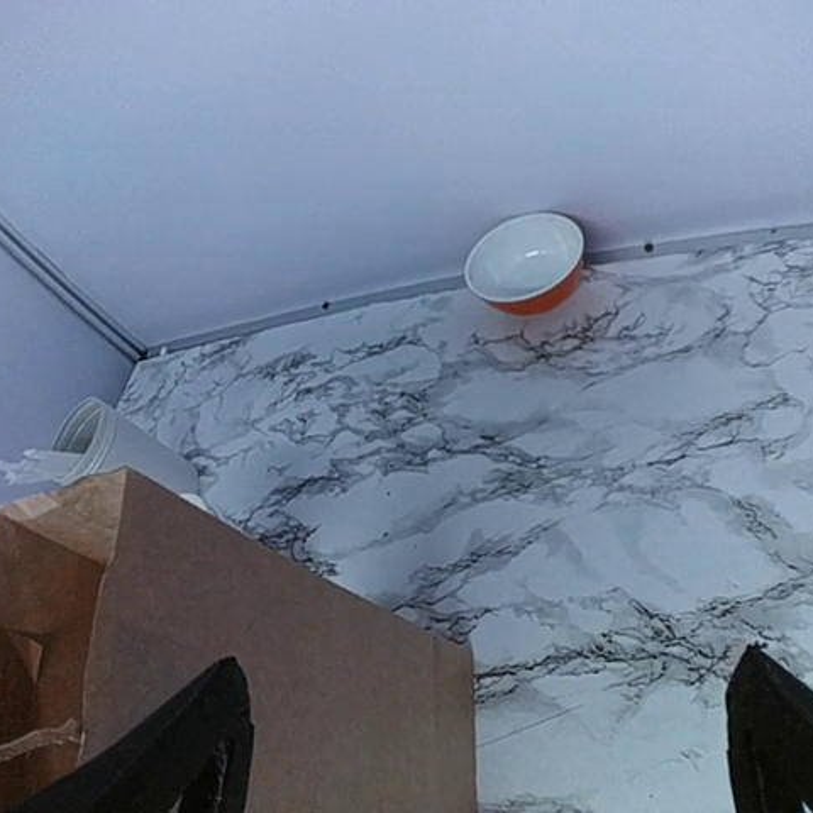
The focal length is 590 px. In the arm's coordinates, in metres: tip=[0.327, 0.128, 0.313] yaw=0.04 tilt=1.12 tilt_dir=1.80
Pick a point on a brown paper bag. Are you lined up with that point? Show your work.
Brown paper bag: at (109, 588)
Going straight down, the gripper lands at: (662, 739)
Gap right in the image ≈ -0.122 m
Gap up in the image ≈ 0.028 m
Image right, in the arm's axes = (cos(yaw), sin(yaw)) = (cos(0.04), sin(0.04)) = (0.999, 0.040)
Image up, in the arm's axes = (-sin(yaw), cos(yaw)) = (-0.040, 0.999)
Move = gap right · image right + gap up · image up = -0.122 · (0.999, 0.040) + 0.028 · (-0.040, 0.999) = (-0.123, 0.023) m
New position = tip + move = (0.327, 0.128) + (-0.123, 0.023) = (0.204, 0.151) m
Distance to move = √((-0.123)² + 0.023²) = 0.125 m
Lined up (within 0.02 m)? 0.125 ≥ 0.02, so no
